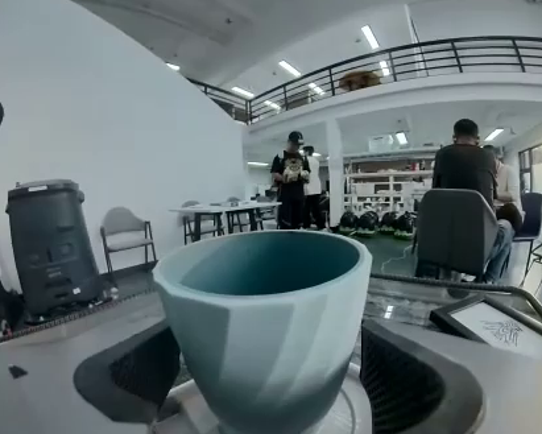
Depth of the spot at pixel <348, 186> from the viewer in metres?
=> roughly 3.97 m
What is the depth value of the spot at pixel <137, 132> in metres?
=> roughly 1.87 m
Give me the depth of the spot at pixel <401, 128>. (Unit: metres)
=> roughly 4.02 m
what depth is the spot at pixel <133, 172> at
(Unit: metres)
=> roughly 1.88 m
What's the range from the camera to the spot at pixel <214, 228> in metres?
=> roughly 2.39 m
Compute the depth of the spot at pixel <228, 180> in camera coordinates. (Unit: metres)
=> roughly 2.96 m
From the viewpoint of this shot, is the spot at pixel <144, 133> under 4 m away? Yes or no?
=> yes
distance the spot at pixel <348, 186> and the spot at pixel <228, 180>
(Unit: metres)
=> roughly 2.47 m
